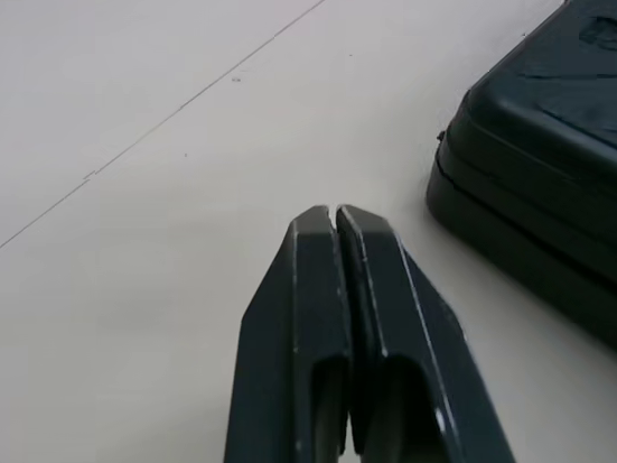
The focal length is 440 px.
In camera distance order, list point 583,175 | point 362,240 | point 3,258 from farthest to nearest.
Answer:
point 3,258
point 583,175
point 362,240

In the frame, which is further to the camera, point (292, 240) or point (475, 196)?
point (475, 196)

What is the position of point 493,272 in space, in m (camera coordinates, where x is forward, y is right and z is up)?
(0.158, 0.067, -0.015)

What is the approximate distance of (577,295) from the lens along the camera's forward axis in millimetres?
140

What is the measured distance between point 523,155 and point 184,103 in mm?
166

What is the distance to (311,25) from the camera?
26.4cm

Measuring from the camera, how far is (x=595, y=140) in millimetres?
125

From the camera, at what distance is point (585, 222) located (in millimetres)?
129

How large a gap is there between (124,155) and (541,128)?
17.6cm

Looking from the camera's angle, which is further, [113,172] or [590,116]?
[113,172]

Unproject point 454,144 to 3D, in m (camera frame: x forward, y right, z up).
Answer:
(0.152, 0.051, 0.030)

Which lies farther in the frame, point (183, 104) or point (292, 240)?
point (183, 104)

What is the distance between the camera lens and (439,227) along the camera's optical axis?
0.558ft

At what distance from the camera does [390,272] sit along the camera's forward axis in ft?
0.218

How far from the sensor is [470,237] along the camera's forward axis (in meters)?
0.162

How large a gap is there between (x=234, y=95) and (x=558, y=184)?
0.523ft

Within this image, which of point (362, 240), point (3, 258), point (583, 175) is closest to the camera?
point (362, 240)

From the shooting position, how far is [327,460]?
64mm

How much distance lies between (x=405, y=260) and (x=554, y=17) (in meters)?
0.152

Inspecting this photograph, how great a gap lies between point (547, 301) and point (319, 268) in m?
0.117

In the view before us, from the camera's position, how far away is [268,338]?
6.0 cm

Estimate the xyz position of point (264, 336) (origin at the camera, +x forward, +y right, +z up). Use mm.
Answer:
(60, -6, -14)

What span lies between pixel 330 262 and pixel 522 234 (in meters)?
0.103
